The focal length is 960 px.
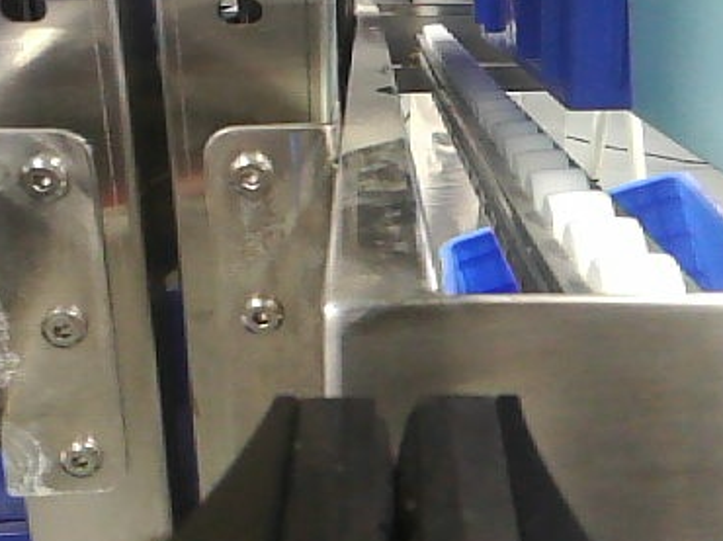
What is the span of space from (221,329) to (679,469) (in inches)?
6.95

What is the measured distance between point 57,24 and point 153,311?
0.10 m

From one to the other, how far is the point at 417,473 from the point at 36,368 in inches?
9.33

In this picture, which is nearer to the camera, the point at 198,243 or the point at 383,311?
the point at 383,311

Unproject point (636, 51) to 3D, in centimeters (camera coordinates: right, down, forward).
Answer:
(13.7, -10.9, 47.6)

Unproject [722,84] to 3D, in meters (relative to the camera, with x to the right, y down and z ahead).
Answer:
(0.131, -0.068, 0.349)

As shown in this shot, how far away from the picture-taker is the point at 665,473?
194 mm

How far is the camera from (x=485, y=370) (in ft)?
0.64

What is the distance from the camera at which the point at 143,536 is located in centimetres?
36.6

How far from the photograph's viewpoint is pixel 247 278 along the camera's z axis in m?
0.32

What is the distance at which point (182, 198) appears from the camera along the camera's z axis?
0.31 metres

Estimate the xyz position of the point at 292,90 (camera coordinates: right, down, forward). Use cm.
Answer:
(-2.1, -5.4, 28.7)

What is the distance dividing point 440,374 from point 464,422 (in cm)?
9.2

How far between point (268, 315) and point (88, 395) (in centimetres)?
6.1

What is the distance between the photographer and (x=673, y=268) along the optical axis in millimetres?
233

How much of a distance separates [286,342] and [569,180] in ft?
0.36

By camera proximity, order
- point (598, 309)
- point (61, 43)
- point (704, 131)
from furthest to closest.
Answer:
point (704, 131) → point (61, 43) → point (598, 309)

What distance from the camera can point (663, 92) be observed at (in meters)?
0.43

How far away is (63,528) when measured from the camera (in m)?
0.36

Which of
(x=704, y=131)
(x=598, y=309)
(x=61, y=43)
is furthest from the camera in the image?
(x=704, y=131)

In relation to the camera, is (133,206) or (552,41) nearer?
(133,206)

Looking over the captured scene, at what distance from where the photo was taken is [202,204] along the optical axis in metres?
0.31

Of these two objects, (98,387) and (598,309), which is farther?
(98,387)
